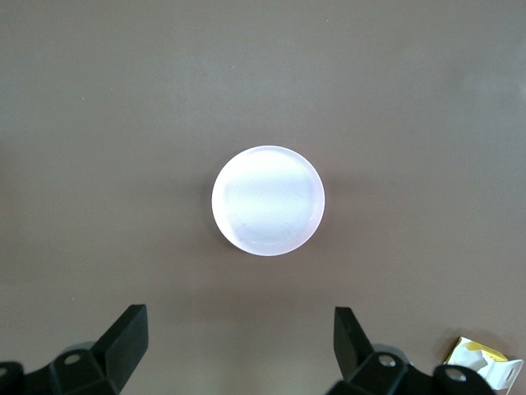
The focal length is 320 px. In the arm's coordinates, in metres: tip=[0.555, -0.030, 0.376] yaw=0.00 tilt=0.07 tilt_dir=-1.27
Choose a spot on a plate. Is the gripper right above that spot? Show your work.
Plate: pixel (267, 193)
Where the gripper would land: (251, 193)
Offset right in the image ≈ 0.026 m
Offset up in the image ≈ -0.001 m
Image right, in the arm's axes = (cos(yaw), sin(yaw)) = (cos(0.00), sin(0.00)) = (1.000, 0.000)
Image up, in the arm's axes = (-sin(yaw), cos(yaw)) = (0.000, 1.000)
Move = offset right * image right + offset up * image up = 0.026 * (1.000, 0.000) + (-0.001) * (0.000, 1.000) = (0.026, -0.001) m
New position = tip + move = (0.555, -0.030) + (0.026, -0.001) = (0.581, -0.031) m
Distance to move = sqrt(0.026^2 + (-0.001)^2) = 0.026 m
Lined up (within 0.02 m)? 0.026 >= 0.02, so no
